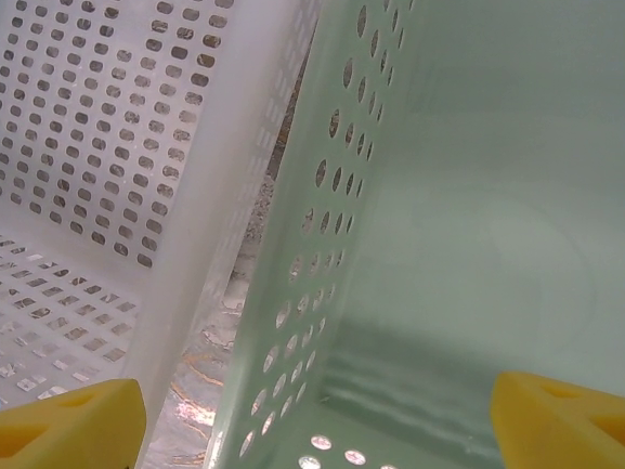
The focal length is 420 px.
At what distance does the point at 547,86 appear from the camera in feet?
0.531

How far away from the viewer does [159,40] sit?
208 millimetres

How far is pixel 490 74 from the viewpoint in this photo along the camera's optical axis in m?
0.167

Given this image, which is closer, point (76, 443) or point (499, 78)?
point (76, 443)

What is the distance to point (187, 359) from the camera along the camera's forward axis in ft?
0.711

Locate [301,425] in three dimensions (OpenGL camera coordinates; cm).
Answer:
(-0.5, -8.2, -18.1)

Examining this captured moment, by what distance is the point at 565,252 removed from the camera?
0.163 metres

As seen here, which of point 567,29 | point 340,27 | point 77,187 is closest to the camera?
point 340,27

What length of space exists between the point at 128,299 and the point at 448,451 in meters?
0.169

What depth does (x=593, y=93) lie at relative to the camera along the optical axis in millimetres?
158

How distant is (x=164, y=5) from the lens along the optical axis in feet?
0.680

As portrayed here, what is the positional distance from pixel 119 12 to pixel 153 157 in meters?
0.078

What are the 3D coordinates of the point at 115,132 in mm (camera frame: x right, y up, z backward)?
(-102, 53, -217)

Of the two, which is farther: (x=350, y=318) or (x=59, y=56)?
(x=59, y=56)

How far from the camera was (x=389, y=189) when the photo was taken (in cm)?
18.2

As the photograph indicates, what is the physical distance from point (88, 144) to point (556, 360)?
24.3cm

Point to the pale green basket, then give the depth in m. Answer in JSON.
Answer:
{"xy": [484, 192], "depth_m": 0.170}

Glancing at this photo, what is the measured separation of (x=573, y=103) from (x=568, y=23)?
0.030m
